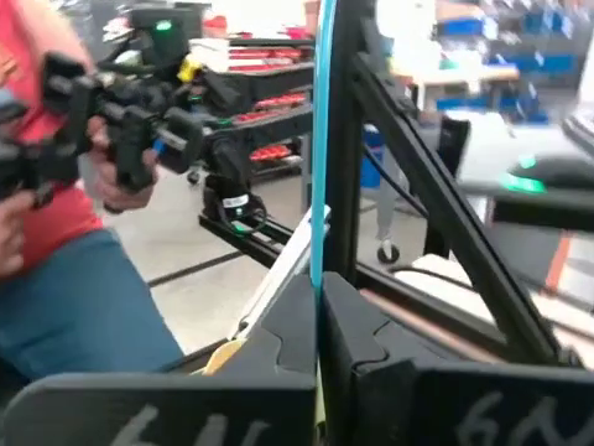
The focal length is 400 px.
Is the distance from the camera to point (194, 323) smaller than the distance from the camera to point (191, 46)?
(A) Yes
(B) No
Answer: B
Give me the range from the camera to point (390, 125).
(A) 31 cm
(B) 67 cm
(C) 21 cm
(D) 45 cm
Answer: A
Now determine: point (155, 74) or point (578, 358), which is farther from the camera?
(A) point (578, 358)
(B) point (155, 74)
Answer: B
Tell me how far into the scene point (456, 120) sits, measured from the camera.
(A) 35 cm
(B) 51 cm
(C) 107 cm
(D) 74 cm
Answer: C
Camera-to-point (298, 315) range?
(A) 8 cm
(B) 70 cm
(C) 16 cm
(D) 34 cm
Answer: A
